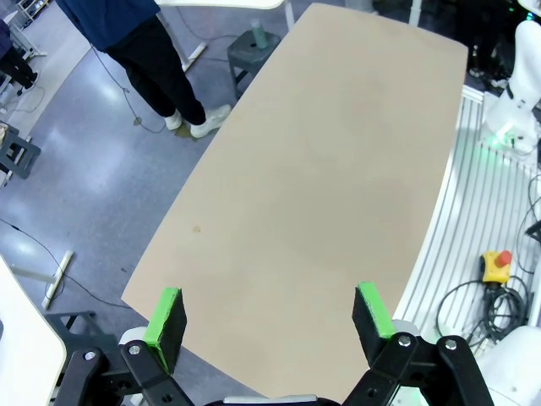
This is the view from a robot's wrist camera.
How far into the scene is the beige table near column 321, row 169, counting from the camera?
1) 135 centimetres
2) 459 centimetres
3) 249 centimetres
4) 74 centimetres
4) 74 centimetres
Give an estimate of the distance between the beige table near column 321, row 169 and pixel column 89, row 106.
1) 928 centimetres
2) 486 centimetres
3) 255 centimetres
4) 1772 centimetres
3) 255 centimetres
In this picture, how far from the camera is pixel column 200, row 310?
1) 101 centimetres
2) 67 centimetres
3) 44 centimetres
2) 67 centimetres
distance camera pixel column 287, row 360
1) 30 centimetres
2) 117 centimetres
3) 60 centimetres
3) 60 centimetres
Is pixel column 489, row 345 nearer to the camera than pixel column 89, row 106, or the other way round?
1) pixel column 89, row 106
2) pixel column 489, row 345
2) pixel column 489, row 345
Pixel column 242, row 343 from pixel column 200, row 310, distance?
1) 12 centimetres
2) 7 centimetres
1) 12 centimetres
